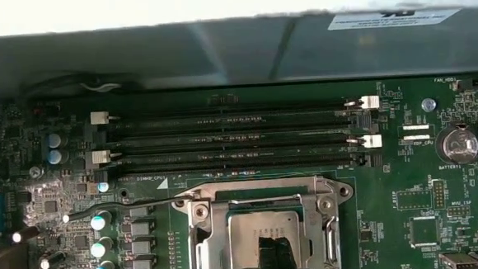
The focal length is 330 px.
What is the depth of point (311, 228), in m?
0.18
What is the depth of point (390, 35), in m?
0.10
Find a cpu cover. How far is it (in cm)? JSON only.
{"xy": [202, 224], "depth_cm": 18.3}
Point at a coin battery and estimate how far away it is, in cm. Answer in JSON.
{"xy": [458, 143], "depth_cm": 18.1}
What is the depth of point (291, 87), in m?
0.19
